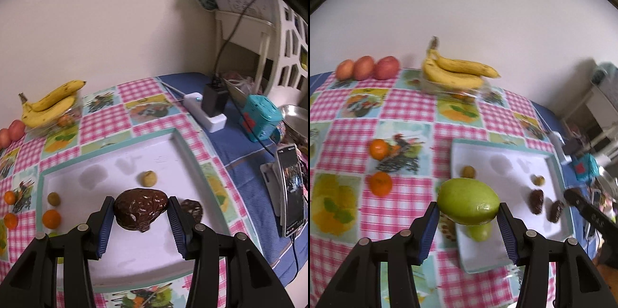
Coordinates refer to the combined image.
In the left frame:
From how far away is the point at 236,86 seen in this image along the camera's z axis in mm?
401

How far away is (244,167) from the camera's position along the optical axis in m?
0.237

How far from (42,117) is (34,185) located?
0.178 m

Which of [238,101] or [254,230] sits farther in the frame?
[238,101]

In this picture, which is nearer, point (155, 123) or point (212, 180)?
point (212, 180)

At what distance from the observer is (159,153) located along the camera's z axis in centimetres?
26.5

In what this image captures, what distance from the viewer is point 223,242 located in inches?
2.56

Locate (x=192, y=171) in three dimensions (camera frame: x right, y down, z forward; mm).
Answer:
(64, 29, 236)

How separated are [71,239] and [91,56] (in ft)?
1.570

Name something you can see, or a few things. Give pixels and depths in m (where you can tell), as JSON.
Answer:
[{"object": "dark brown date", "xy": [140, 210], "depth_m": 0.101}, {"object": "tray", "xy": [116, 151], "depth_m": 0.262}, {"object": "white power strip", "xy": [205, 111], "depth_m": 0.292}, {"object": "stand", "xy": [271, 189]}, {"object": "small greenish fruit", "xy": [54, 198], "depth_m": 0.204}, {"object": "metal bowl", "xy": [304, 122]}]

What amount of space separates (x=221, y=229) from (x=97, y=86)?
510 millimetres

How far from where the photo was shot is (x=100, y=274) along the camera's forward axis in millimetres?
149

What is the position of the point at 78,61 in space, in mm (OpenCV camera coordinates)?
(-224, -296, 343)

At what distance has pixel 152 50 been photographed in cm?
39.3

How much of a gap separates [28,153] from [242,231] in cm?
52.7

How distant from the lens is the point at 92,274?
14.8 centimetres

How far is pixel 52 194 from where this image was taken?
20.7cm

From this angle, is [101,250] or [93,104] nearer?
[101,250]
